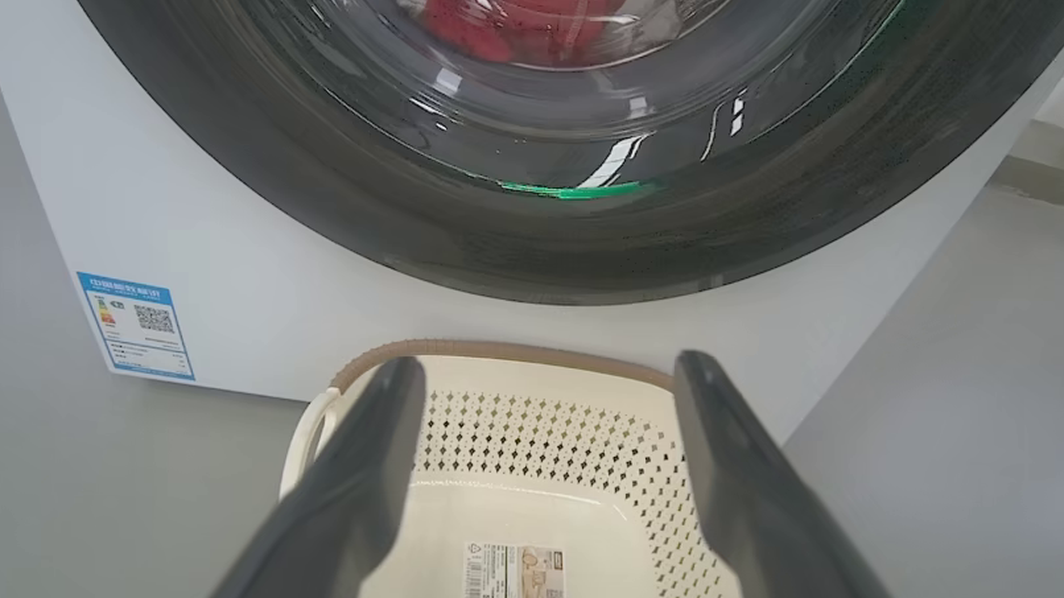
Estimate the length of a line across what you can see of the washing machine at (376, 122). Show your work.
Physical size ≈ 57.3 cm
Endpoints: (13, 122), (1026, 122)
Size in pixels = 1026 - 13 = 1013 px
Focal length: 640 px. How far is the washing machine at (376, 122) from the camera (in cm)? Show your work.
Depth = focal length · physical size / size in pixels = 640 · 57.3 / 1013 = 36.2 cm
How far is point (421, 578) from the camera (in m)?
0.451
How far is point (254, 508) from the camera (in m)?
0.471
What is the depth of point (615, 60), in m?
0.390
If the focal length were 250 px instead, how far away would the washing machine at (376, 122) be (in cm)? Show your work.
Depth = focal length · physical size / size in pixels = 250 · 57.3 / 1013 = 14.1 cm
